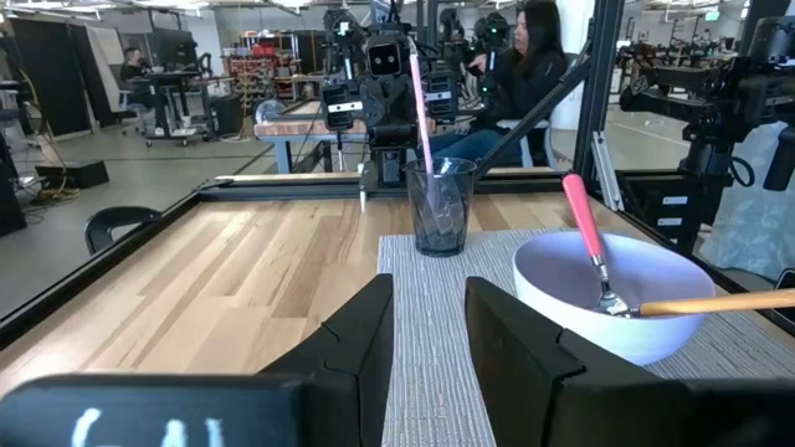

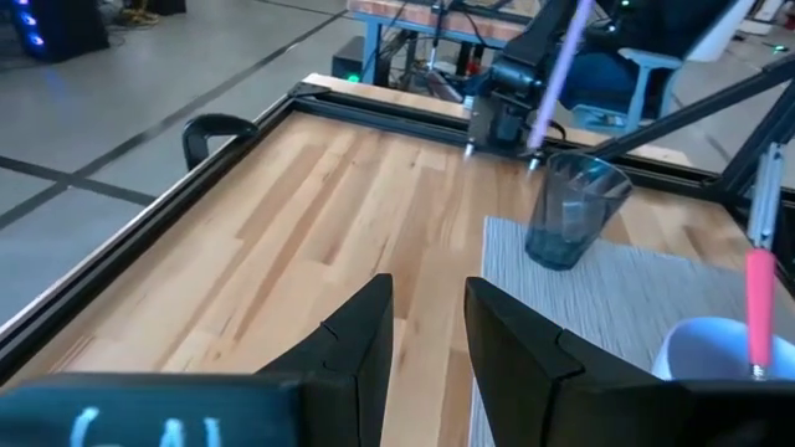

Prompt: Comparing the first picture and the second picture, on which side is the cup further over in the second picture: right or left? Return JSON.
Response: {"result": "right"}

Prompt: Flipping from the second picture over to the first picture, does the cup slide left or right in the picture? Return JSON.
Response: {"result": "left"}

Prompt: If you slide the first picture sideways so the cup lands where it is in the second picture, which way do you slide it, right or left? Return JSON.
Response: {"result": "right"}

